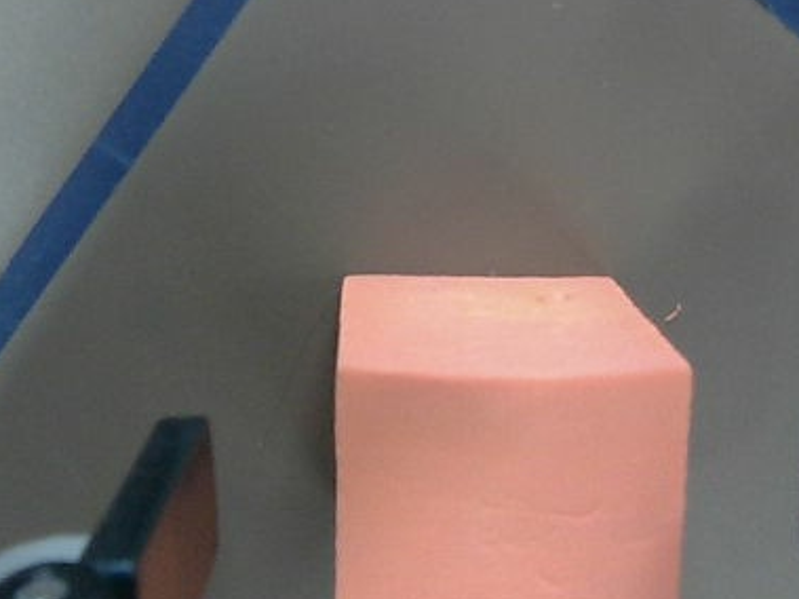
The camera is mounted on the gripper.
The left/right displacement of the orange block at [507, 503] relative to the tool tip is 0.1 centimeters right.
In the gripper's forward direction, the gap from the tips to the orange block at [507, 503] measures 1.3 centimeters.
